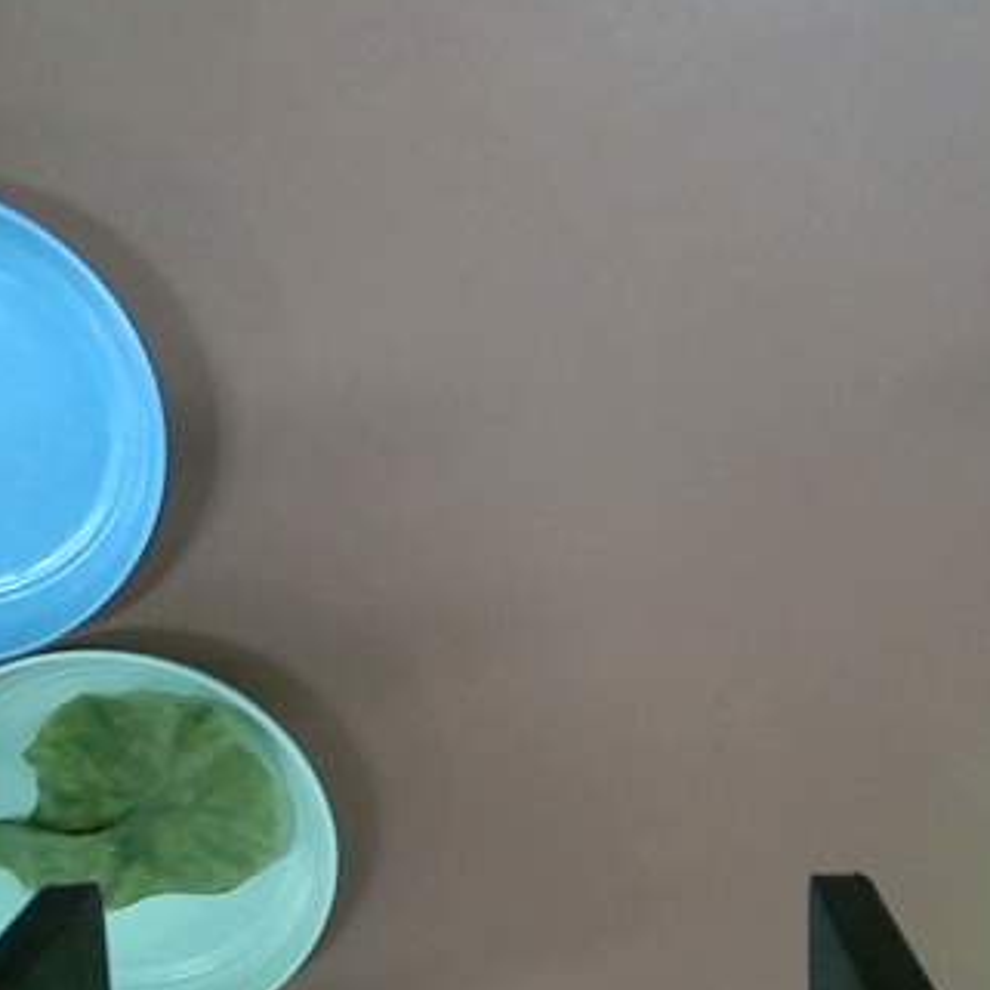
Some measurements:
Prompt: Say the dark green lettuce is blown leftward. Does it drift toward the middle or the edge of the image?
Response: The edge.

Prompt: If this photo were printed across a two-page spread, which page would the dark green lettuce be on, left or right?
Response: Left.

